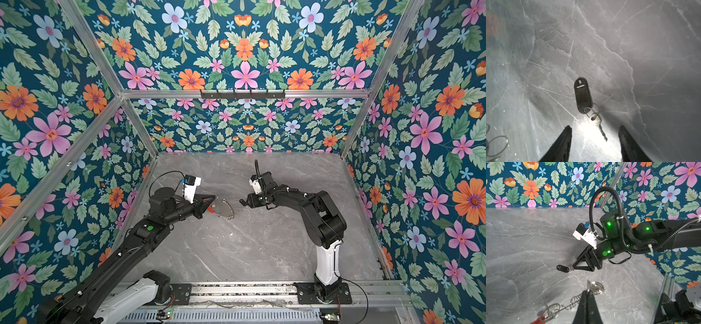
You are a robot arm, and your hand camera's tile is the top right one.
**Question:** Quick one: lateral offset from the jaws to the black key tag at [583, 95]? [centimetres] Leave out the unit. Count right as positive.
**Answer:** -1.5

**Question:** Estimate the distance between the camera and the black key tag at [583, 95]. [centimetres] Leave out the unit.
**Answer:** 13.2

